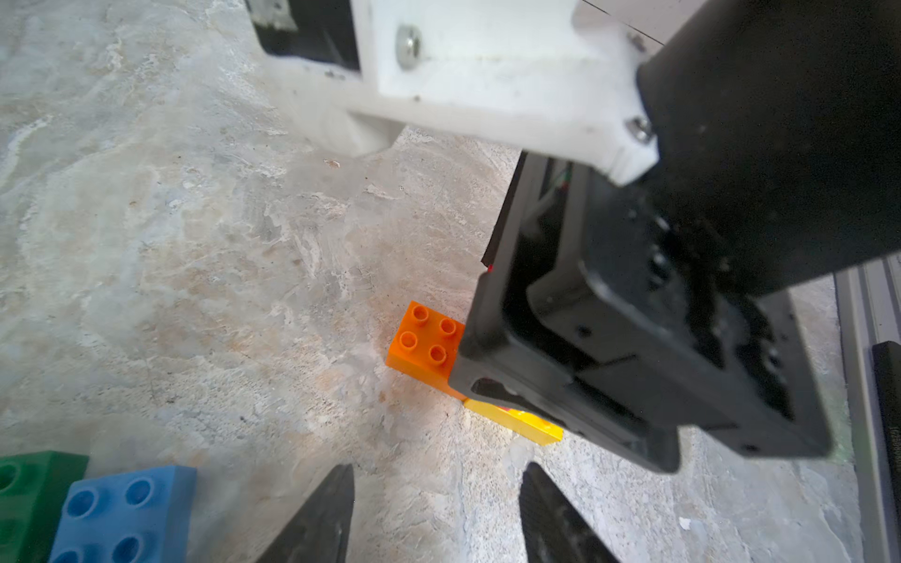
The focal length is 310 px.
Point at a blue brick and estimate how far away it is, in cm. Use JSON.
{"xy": [126, 514], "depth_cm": 11.3}
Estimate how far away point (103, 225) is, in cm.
17.3
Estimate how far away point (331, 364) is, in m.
0.161
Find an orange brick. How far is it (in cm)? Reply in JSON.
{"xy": [430, 333], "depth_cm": 16.4}
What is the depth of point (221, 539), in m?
0.122
